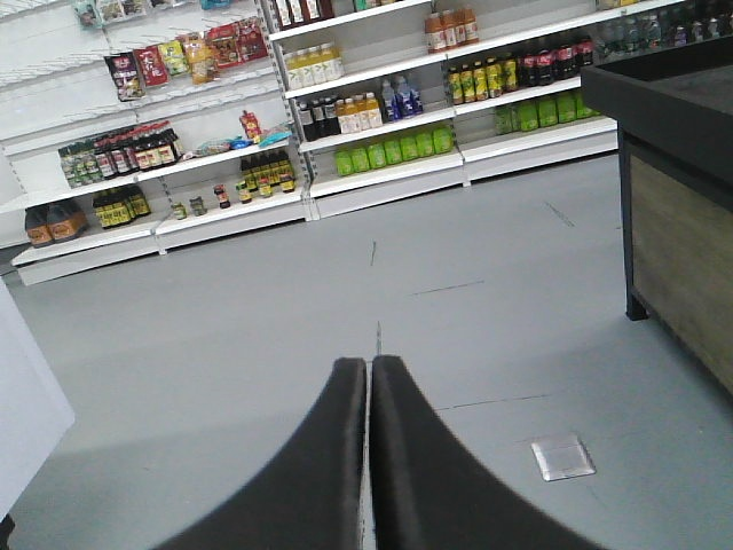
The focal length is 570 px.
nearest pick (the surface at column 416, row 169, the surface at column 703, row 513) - The surface at column 703, row 513.
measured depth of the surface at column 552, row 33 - 3.16 metres.
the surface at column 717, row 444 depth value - 1.24 metres.
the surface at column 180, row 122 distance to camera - 3.50 metres.
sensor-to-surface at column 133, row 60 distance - 3.31 metres.
